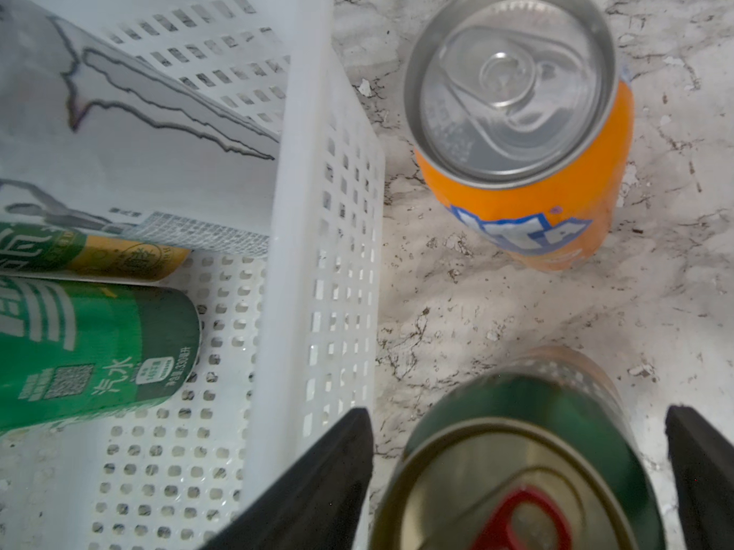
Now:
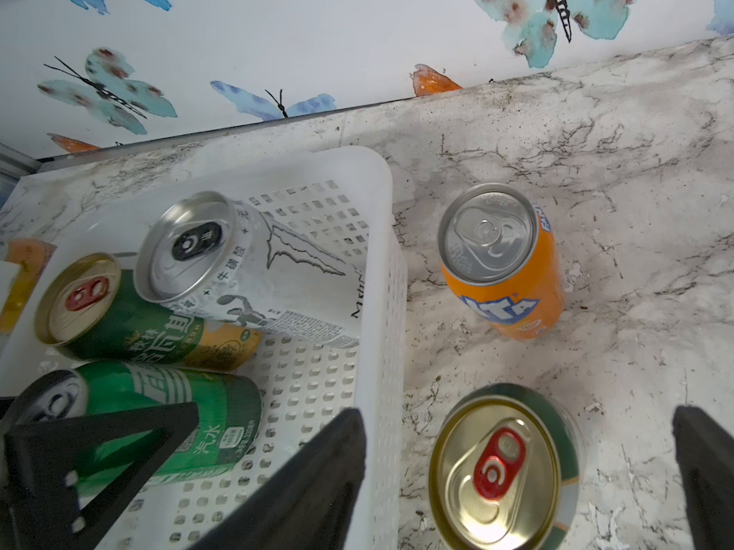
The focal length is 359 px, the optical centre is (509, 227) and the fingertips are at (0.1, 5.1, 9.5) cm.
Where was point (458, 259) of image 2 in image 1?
[445, 132]
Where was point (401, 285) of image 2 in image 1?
[374, 181]
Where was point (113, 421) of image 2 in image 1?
out of view
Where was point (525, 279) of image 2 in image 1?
[577, 183]
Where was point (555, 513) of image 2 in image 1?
out of view
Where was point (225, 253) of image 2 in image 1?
out of view
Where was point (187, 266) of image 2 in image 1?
out of view
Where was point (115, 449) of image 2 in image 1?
out of view
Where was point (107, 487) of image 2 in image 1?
out of view
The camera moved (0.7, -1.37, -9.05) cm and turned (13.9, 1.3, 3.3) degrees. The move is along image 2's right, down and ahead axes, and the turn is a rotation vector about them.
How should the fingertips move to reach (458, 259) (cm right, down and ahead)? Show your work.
Match in image 1: (445, 132)
Lens distortion: small, but non-square pixels can throw off triangulation
Depth by eye ~ 18.2 cm
Right of the camera = (x - centre x) * depth / focal length = (458 - 509) * 18.2 / 359 = -2.6 cm
Down from the camera = (y - centre y) * depth / focal length = (259 - 227) * 18.2 / 359 = 1.6 cm
From the fingertips = (right, down, depth) - fingertips = (-2.6, 1.6, 18.2) - (0.1, 5.1, 9.5) = (-2.7, -3.5, 8.7) cm
Between the fingers? no
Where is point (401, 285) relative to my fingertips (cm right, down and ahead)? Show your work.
Match in image 1: (374, 181)
Lens distortion: small
With the camera's turn undone = (374, 181) rotated by (-13.9, -1.3, -3.3) degrees = (365, 277)
Disparity in x = 365 - 401 = -36 px
Pixels from centre = 365 - 509 = -144 px
Depth = (focal length * move right - pixels from centre * move ahead) / disparity = (359 * 0.7 - (-144) * (-9.05)) / (-36) = (251.3 - 1303.2) / (-36) = -1051.9 / (-36) = 29.2 cm
Right of the camera ~ -8.8 cm
Down from the camera ~ 4.3 cm
From the fingertips = (right, down, depth) - fingertips = (-8.8, 4.3, 29.2) - (0.1, 5.1, 9.5) = (-8.9, -0.8, 19.7) cm
Between the fingers? no
